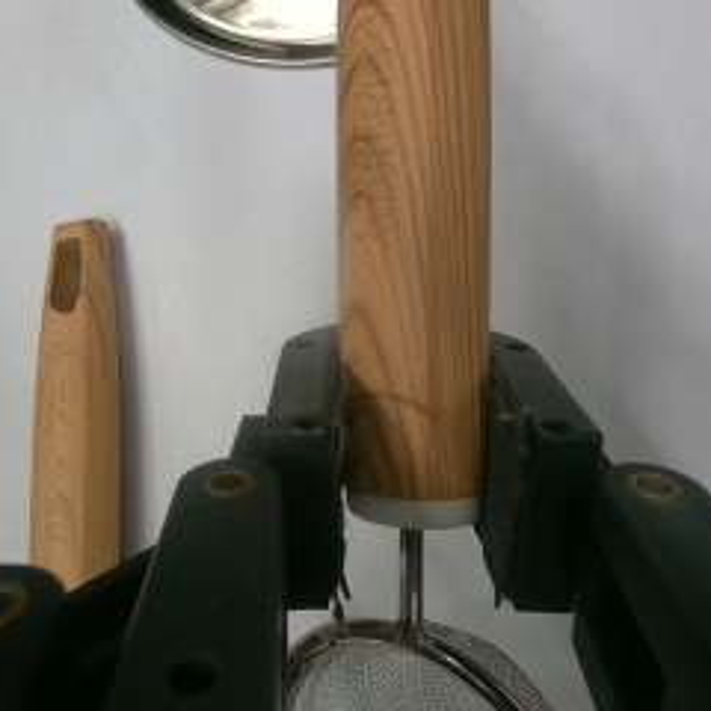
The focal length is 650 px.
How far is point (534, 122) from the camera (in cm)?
18.0
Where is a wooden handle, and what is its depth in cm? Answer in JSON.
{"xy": [413, 42], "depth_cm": 8.4}
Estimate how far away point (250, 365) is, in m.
0.18
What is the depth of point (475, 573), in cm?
15.7
